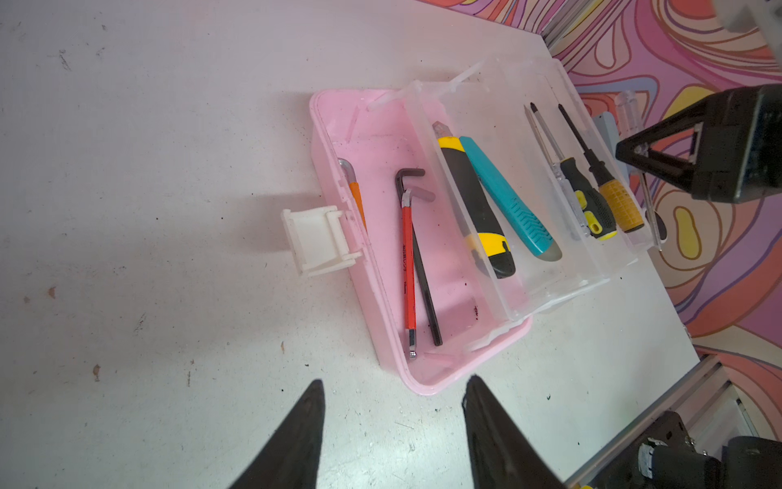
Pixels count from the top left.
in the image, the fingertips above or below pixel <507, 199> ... Below.
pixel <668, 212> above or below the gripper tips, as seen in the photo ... Above.
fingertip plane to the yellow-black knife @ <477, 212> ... 0.178 m.
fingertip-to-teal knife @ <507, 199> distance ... 0.242 m.
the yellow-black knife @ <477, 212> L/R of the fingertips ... Right.
